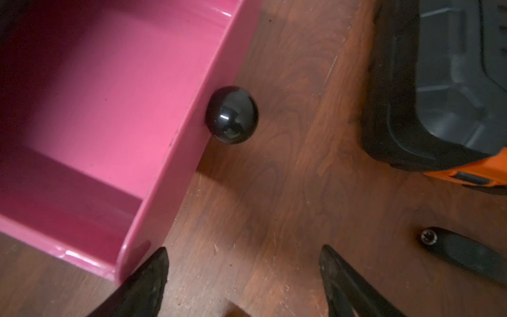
Ignoring sideways offset, the pink plastic drawer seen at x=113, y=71 is ahead of the fingertips along the approach axis by 9.1 centimeters.
The TCP must translate sideways to align with the pink plastic drawer, by 10.5 centimeters left.
